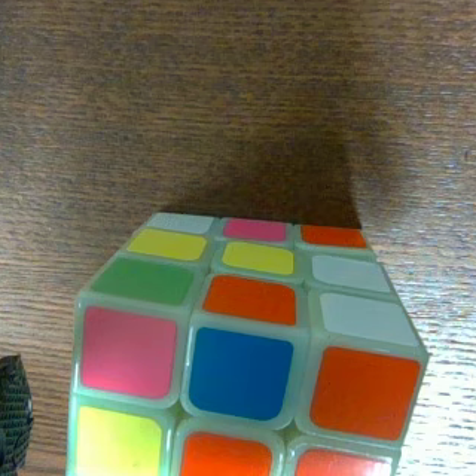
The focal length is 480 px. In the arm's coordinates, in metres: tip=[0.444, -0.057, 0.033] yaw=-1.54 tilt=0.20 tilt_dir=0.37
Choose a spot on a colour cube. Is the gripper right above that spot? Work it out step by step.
Colour cube: pixel (252, 356)
Where the gripper would land: (241, 383)
Error right in the image ≈ 0.004 m
Error up in the image ≈ 0.017 m
Image right, in the arm's axes = (cos(yaw), sin(yaw)) = (cos(-1.54), sin(-1.54)) = (0.031, -1.000)
Image up, in the arm's axes = (-sin(yaw), cos(yaw)) = (1.000, 0.031)
Move = error right × image right + error up × image up = 0.004 × (0.031, -1.000) + 0.017 × (1.000, 0.031) = (0.017, -0.003) m
New position = tip + move = (0.444, -0.057) + (0.017, -0.003) = (0.461, -0.060) m
Length of the move = √(0.017² + (-0.003)²) = 0.017 m
Lined up (within 0.02 m)? 0.017 < 0.02, so yes
